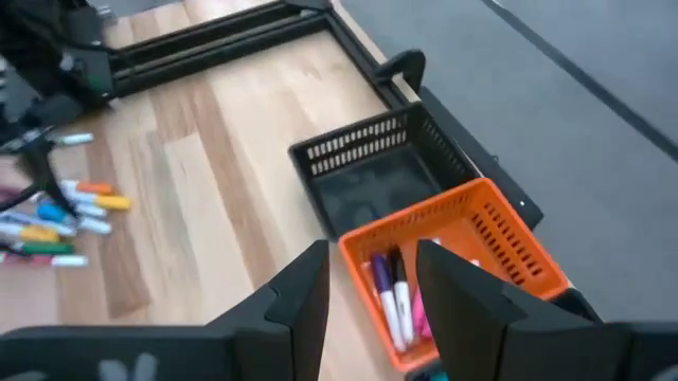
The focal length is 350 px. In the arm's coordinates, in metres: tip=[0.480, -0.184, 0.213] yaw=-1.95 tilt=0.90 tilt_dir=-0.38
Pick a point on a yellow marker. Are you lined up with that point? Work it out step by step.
Yellow marker: at (34, 233)
Where the gripper would land if it went straight down: (351, 343)
Error right in the image ≈ -0.323 m
Error up in the image ≈ 0.101 m
Image right, in the arm's axes = (cos(yaw), sin(yaw)) = (cos(-1.95), sin(-1.95)) = (-0.370, -0.929)
Image up, in the arm's axes = (-sin(yaw), cos(yaw)) = (0.929, -0.370)
Move = error right · image right + error up · image up = -0.323 · (-0.370, -0.929) + 0.101 · (0.929, -0.370) = (0.213, 0.263) m
New position = tip + move = (0.480, -0.184) + (0.213, 0.263) = (0.693, 0.079) m
Distance to move = √(0.213² + 0.263²) = 0.338 m
Lined up (within 0.02 m)? 0.338 ≥ 0.02, so no
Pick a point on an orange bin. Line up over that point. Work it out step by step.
Orange bin: at (467, 217)
Where the gripper would land if it went straight down: (351, 343)
Error right in the image ≈ 0.119 m
Error up in the image ≈ 0.117 m
Image right, in the arm's axes = (cos(yaw), sin(yaw)) = (cos(-1.95), sin(-1.95)) = (-0.370, -0.929)
Image up, in the arm's axes = (-sin(yaw), cos(yaw)) = (0.929, -0.370)
Move = error right · image right + error up · image up = 0.119 · (-0.370, -0.929) + 0.117 · (0.929, -0.370) = (0.065, -0.154) m
New position = tip + move = (0.480, -0.184) + (0.065, -0.154) = (0.545, -0.338) m
Distance to move = √(0.065² + (-0.154)²) = 0.167 m
Lined up already (within 0.02 m)? 0.167 ≥ 0.02, so no
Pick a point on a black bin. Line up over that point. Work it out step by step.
Black bin: at (385, 162)
Where the gripper would land if it went straight down: (351, 343)
Error right in the image ≈ 0.040 m
Error up in the image ≈ 0.190 m
Image right, in the arm's axes = (cos(yaw), sin(yaw)) = (cos(-1.95), sin(-1.95)) = (-0.370, -0.929)
Image up, in the arm's axes = (-sin(yaw), cos(yaw)) = (0.929, -0.370)
Move = error right · image right + error up · image up = 0.040 · (-0.370, -0.929) + 0.190 · (0.929, -0.370) = (0.162, -0.107) m
New position = tip + move = (0.480, -0.184) + (0.162, -0.107) = (0.642, -0.291) m
Distance to move = √(0.162² + (-0.107)²) = 0.194 m
Lined up already (within 0.02 m)? 0.194 ≥ 0.02, so no
